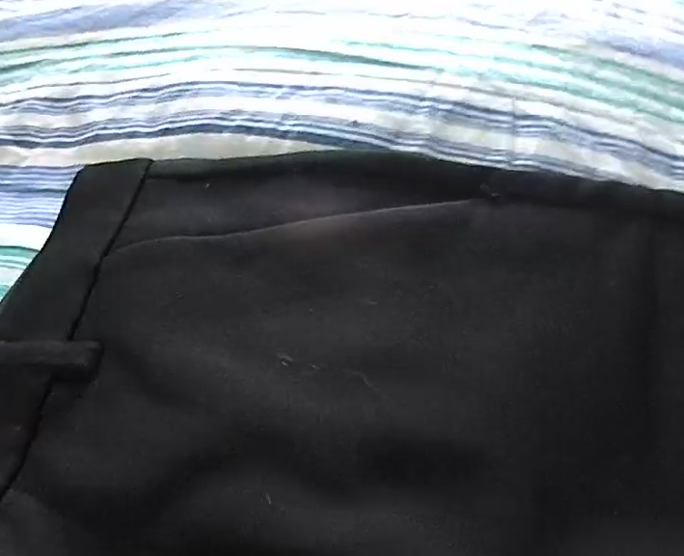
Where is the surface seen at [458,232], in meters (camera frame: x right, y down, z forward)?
(0.031, -0.013, 0.159)

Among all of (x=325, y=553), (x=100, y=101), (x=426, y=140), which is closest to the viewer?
(x=325, y=553)

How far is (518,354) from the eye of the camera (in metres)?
0.14

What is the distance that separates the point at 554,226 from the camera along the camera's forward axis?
0.15m

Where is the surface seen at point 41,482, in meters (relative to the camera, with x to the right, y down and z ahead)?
(-0.075, 0.048, 0.129)

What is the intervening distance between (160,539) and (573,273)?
0.12 meters

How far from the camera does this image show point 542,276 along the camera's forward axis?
14.9cm

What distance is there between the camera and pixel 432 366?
139 millimetres

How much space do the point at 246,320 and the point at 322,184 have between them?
0.04 m

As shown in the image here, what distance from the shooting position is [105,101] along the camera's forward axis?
179mm

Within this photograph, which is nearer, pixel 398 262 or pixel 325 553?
pixel 325 553

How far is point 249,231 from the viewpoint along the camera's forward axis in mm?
163

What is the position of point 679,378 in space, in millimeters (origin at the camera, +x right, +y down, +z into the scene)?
(85, 21, 132)

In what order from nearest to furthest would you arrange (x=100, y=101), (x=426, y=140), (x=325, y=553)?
(x=325, y=553) < (x=426, y=140) < (x=100, y=101)

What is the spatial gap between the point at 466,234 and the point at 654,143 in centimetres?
5.8

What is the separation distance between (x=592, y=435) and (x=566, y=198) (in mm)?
66

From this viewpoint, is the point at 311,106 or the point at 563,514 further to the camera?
the point at 311,106

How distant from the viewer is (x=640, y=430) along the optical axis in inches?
5.04

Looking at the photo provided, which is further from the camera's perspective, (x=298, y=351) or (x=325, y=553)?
(x=298, y=351)

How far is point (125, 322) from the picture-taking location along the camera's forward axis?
149 mm

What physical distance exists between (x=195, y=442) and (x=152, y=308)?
0.129 ft

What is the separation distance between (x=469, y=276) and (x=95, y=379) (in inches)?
3.91

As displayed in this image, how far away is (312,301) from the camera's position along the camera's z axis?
0.15 m
